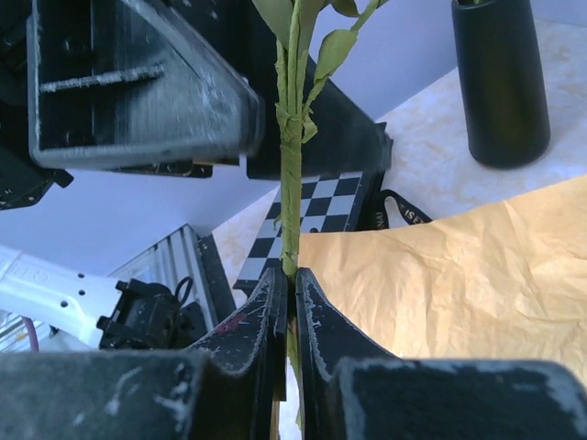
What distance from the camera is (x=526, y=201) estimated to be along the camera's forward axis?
0.456 meters

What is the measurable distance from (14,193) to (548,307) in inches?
17.62

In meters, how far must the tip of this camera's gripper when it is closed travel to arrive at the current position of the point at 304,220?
0.417

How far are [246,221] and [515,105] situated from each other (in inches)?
17.19

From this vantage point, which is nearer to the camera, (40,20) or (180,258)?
(40,20)

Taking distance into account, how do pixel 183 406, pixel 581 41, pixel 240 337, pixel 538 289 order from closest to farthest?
1. pixel 183 406
2. pixel 240 337
3. pixel 538 289
4. pixel 581 41

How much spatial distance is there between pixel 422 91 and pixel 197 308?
53.6 centimetres

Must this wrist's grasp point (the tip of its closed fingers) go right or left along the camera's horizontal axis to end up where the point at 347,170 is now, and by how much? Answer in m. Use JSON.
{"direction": "right", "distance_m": 0.022}

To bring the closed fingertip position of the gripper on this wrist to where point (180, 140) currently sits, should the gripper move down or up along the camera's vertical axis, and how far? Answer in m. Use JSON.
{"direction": "up", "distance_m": 0.042}

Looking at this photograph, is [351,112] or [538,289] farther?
[538,289]

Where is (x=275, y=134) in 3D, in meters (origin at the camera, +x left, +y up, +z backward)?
(0.008, 0.037, -0.172)

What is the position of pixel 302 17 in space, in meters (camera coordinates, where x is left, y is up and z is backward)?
(-0.003, 0.062, -0.121)

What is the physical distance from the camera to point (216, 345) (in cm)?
7.8

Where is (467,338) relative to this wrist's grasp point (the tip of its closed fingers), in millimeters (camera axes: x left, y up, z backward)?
(-169, -94, -229)

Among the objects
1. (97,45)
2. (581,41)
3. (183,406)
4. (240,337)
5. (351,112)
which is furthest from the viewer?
(581,41)

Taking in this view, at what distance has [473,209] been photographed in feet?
1.558

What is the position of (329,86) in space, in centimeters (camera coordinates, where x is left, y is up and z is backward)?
(-1.4, 5.1, -15.3)

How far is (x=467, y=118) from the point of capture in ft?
1.636

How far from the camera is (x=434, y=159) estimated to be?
1.909 feet

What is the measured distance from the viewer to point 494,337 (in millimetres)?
368

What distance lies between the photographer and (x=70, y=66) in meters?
0.129

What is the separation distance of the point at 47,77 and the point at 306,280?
103 mm

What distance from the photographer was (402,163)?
60.8cm

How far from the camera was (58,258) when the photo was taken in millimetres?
717

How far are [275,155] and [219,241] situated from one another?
0.533 metres

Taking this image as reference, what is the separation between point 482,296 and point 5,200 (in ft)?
1.366

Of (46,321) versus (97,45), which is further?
(46,321)
